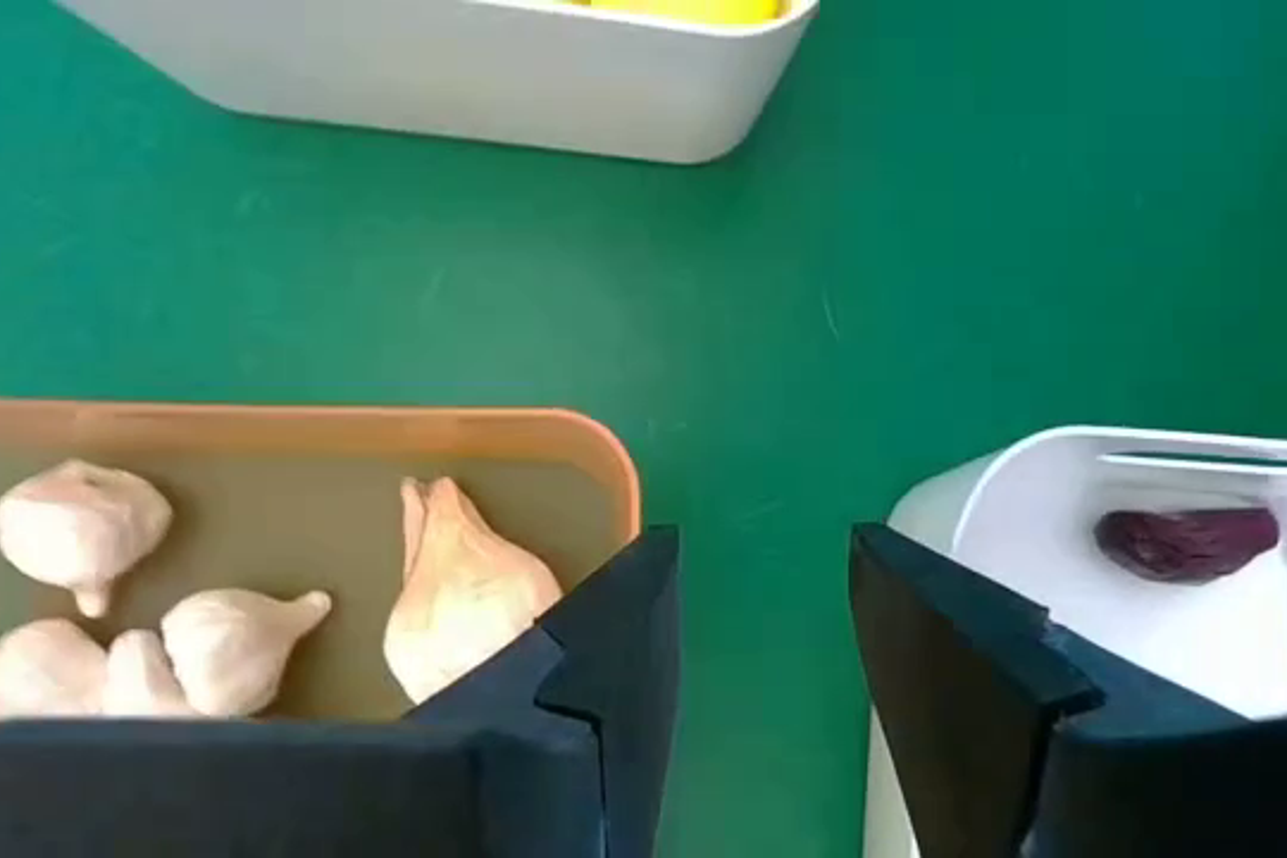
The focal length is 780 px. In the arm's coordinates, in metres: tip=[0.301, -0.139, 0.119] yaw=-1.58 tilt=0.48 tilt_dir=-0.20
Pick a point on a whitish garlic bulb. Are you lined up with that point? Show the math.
Whitish garlic bulb: pixel (84, 515)
Where the gripper would land: (688, 549)
Offset right in the image ~ -0.155 m
Offset up in the image ~ 0.009 m
Image right, in the arm's axes = (cos(yaw), sin(yaw)) = (cos(-1.58), sin(-1.58)) = (-0.009, -1.000)
Image up, in the arm's axes = (-sin(yaw), cos(yaw)) = (1.000, -0.009)
Move = offset right * image right + offset up * image up = -0.155 * (-0.009, -1.000) + 0.009 * (1.000, -0.009) = (0.010, 0.155) m
New position = tip + move = (0.301, -0.139) + (0.010, 0.155) = (0.311, 0.016) m
Length of the move = sqrt(0.010**2 + 0.155**2) = 0.155 m
Lined up (within 0.02 m)? 0.155 >= 0.02, so no
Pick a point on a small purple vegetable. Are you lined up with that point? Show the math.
Small purple vegetable: pixel (1192, 546)
Where the gripper would land: (688, 549)
Offset right in the image ~ 0.130 m
Offset up in the image ~ 0.000 m
Image right, in the arm's axes = (cos(yaw), sin(yaw)) = (cos(-1.58), sin(-1.58)) = (-0.009, -1.000)
Image up, in the arm's axes = (-sin(yaw), cos(yaw)) = (1.000, -0.009)
Move = offset right * image right + offset up * image up = 0.130 * (-0.009, -1.000) + 0.000 * (1.000, -0.009) = (-0.001, -0.130) m
New position = tip + move = (0.301, -0.139) + (-0.001, -0.130) = (0.300, -0.269) m
Length of the move = sqrt((-0.001)**2 + (-0.130)**2) = 0.130 m
Lined up (within 0.02 m)? 0.130 >= 0.02, so no
